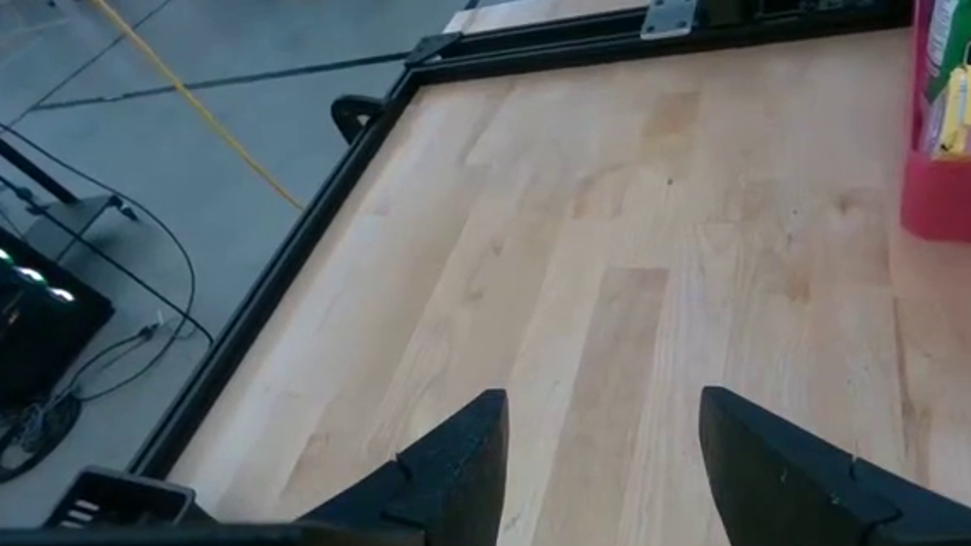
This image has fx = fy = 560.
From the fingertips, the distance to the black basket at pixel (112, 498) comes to 41.7 cm.
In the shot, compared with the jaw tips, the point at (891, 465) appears lower.
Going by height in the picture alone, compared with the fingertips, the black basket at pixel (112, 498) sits lower.
